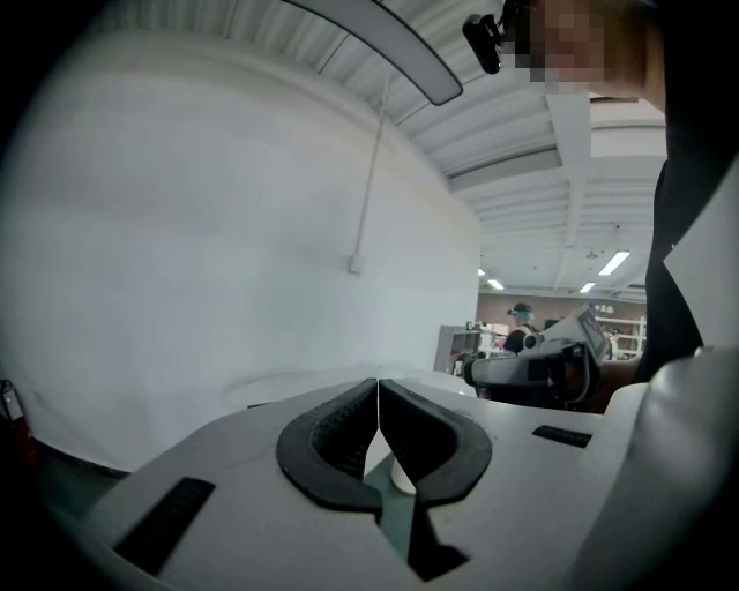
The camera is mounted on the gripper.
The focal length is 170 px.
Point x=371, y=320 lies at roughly 102.2 cm from the camera.
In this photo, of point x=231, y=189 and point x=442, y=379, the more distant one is point x=442, y=379.
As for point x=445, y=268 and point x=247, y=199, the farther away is point x=445, y=268.
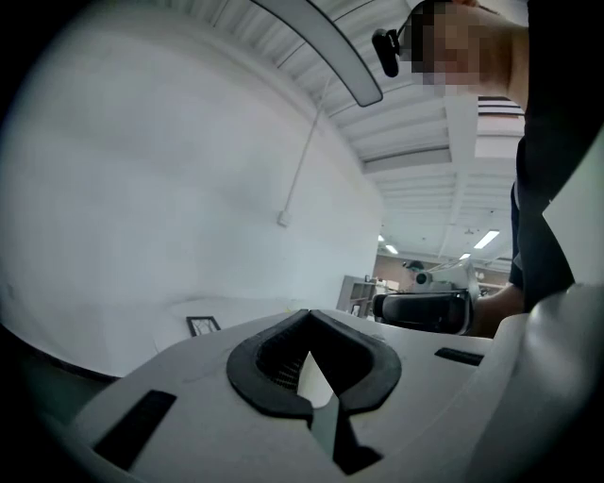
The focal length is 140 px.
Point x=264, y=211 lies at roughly 92.7 cm from the camera.
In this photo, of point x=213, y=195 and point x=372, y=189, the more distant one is point x=372, y=189.
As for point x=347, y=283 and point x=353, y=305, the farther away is point x=353, y=305.
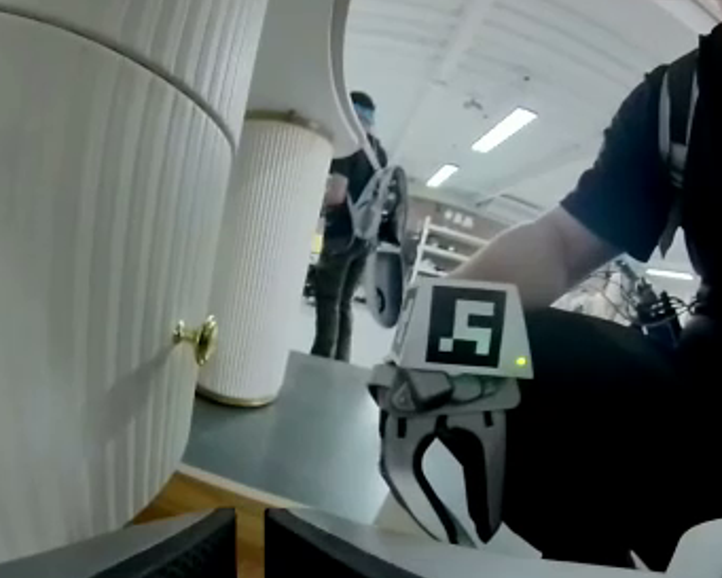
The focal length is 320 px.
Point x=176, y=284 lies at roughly 13.6 cm from the camera.
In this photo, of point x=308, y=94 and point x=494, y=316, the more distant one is point x=308, y=94.
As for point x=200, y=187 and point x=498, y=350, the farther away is point x=498, y=350.
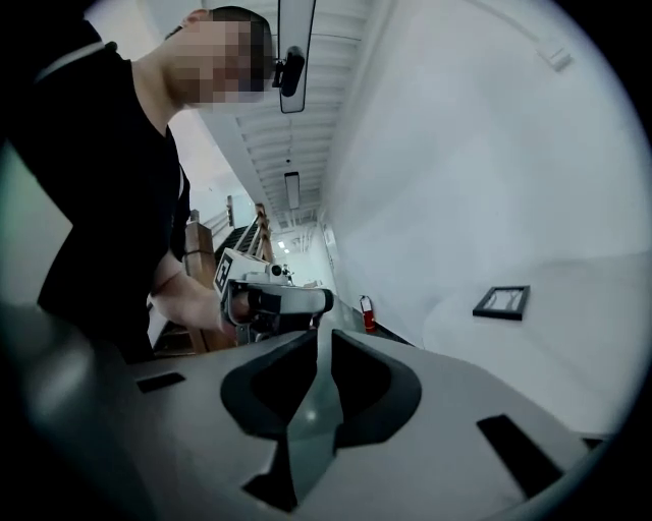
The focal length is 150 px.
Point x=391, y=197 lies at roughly 110.7 cm from the camera.
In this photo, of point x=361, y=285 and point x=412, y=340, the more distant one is point x=361, y=285.
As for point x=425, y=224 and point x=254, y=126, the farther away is point x=254, y=126.
